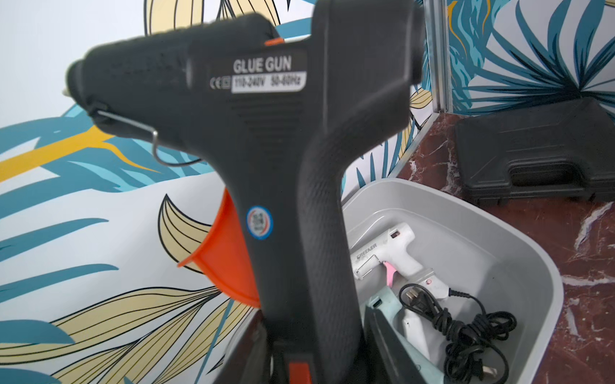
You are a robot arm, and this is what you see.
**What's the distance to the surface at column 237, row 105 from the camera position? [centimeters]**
Somewhere near 7.3 cm.

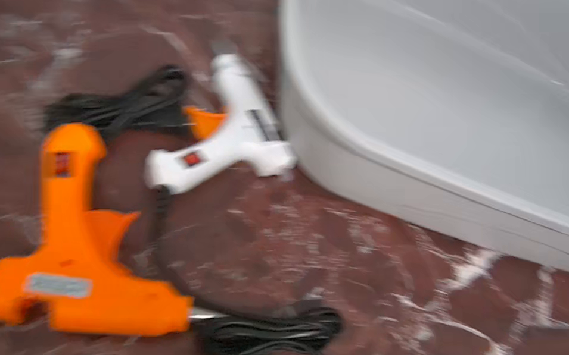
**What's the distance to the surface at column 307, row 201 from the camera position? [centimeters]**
Somewhere near 32.5 cm.

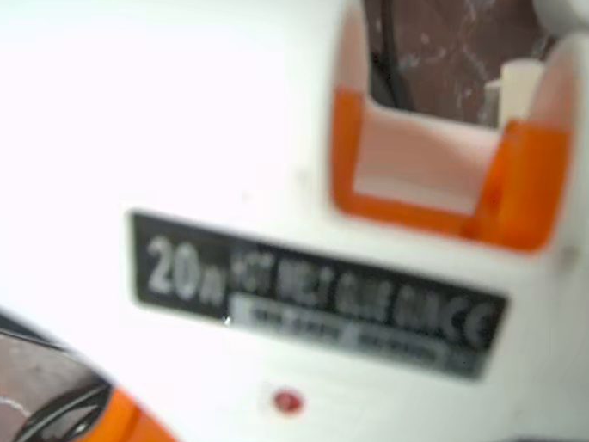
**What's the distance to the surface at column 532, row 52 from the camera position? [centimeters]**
Somewhere near 15.3 cm.

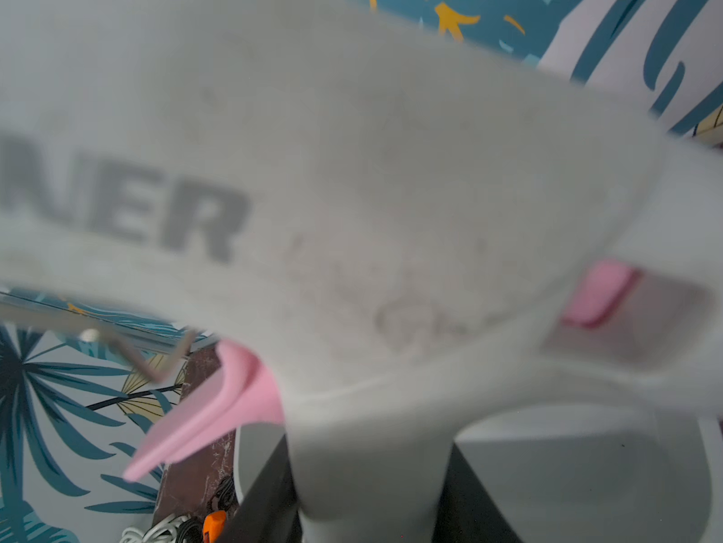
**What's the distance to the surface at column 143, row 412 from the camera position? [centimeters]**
Somewhere near 68.7 cm.

